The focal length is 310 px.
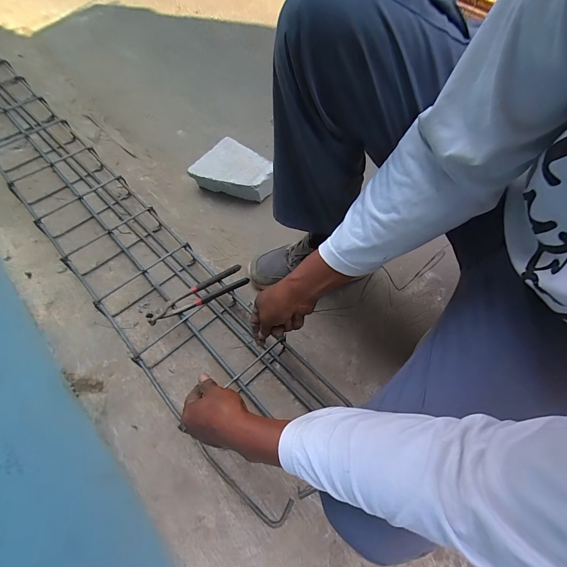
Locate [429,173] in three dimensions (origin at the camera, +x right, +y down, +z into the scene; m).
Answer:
(0.157, -0.118, 0.330)

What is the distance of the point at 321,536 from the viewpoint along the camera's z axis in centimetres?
51.9

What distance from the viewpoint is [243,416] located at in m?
0.37

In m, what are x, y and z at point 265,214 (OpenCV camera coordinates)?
(-0.048, -0.182, 0.804)

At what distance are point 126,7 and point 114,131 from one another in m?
0.82

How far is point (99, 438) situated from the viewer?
570mm

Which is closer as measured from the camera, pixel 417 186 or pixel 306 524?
pixel 417 186

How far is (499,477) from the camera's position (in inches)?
8.58

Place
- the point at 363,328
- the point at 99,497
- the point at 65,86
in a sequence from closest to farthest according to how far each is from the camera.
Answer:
the point at 99,497
the point at 363,328
the point at 65,86

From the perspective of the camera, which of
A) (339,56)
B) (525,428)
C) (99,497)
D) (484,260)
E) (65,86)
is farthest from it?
(65,86)

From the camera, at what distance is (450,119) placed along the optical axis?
0.29m

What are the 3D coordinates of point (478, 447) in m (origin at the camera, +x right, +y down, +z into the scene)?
(0.158, 0.133, 0.252)

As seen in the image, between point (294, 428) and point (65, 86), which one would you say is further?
point (65, 86)

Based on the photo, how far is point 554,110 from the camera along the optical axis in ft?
0.78

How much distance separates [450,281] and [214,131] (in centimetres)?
84.9

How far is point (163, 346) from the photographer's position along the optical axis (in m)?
0.66

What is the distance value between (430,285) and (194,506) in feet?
2.15

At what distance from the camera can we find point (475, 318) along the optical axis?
385 millimetres

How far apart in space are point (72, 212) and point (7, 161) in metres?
0.35

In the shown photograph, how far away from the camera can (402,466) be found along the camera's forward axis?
0.27 meters

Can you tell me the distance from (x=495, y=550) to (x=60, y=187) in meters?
1.15

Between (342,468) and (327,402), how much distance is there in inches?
13.14

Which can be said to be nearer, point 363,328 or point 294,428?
point 294,428
